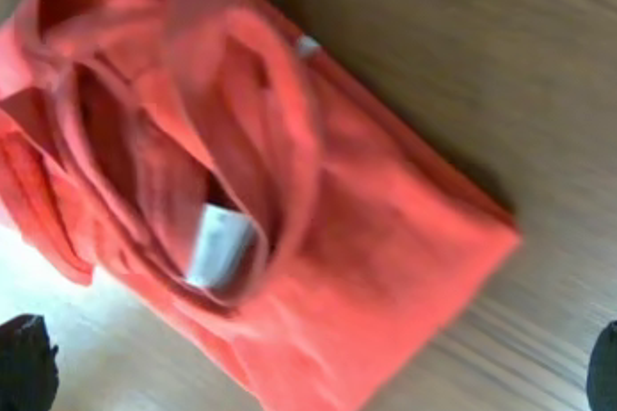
Input: How far away from the fingertips is the small white label at 223,242?
Output: 14.6 cm
